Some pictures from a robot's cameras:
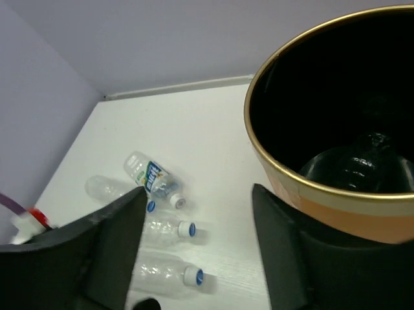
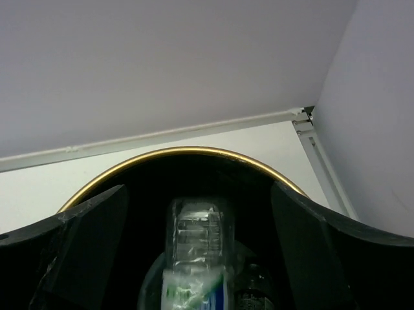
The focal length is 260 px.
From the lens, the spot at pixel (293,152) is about 0.531 m away.
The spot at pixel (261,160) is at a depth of 0.519 m.
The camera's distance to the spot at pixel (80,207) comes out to 0.107 m.
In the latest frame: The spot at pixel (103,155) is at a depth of 0.541 m.
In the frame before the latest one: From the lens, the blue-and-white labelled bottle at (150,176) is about 0.544 m away.
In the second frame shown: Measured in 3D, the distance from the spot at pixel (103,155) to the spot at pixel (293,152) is 0.400 m.
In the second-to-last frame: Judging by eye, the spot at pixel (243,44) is 0.648 m from the camera.
